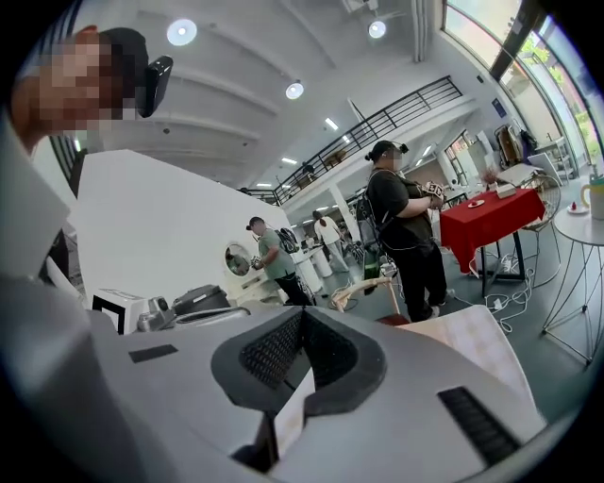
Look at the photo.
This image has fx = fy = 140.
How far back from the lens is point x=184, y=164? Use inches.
188.2 in.
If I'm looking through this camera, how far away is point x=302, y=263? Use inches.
111.5 in.
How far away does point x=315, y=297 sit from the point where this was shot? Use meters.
2.551 m.
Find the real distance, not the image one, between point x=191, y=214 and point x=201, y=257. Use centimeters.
74.0 cm.
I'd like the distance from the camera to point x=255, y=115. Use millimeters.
4377 mm.
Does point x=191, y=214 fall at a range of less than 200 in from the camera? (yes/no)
Yes.
